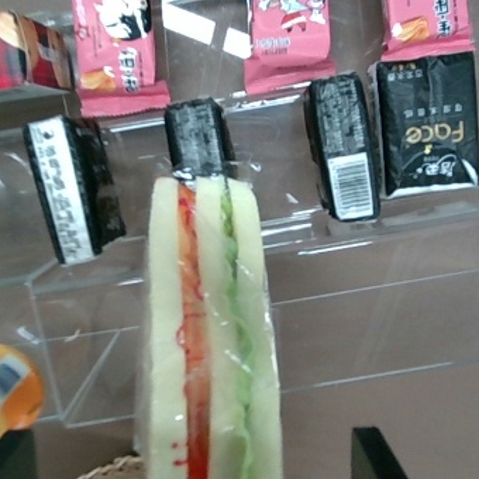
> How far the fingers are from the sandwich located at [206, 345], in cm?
Approximately 5.7 centimeters
